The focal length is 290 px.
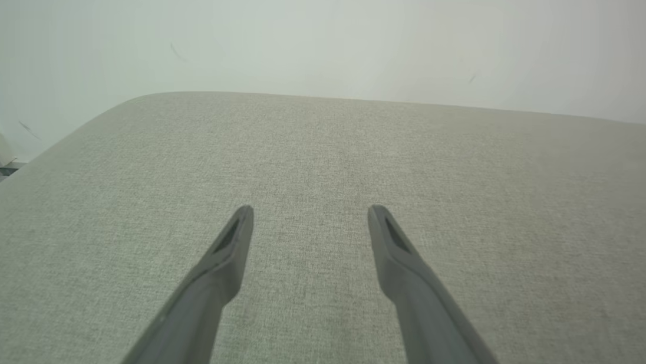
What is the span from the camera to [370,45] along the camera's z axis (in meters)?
0.563

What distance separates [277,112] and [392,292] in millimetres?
314

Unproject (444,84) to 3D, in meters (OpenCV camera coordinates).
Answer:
(0.240, -0.192, 0.594)

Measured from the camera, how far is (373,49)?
0.566m

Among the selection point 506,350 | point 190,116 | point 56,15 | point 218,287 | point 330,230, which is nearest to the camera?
point 218,287

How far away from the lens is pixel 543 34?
541 millimetres

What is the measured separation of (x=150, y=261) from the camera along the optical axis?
0.172 m

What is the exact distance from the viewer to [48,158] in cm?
27.1

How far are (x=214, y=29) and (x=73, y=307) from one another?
547 mm

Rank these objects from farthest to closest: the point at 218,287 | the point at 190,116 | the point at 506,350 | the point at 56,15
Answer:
the point at 56,15
the point at 190,116
the point at 506,350
the point at 218,287

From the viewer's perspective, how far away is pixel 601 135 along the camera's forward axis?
0.364m

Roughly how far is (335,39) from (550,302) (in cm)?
53.0

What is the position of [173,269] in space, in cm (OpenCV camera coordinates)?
(-9.3, 5.4, 16.8)

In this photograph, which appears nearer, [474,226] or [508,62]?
[474,226]

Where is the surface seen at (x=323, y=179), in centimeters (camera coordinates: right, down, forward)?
(0.1, -0.2, 24.4)

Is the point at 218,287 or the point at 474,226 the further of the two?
the point at 474,226

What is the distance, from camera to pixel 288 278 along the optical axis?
0.168 meters

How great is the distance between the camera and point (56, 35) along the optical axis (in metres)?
0.550

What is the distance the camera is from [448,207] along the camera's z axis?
0.744 ft

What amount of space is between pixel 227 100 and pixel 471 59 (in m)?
0.462

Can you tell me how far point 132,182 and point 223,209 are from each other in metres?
0.093

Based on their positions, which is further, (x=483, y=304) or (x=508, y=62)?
(x=508, y=62)

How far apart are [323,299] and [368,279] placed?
0.100 ft
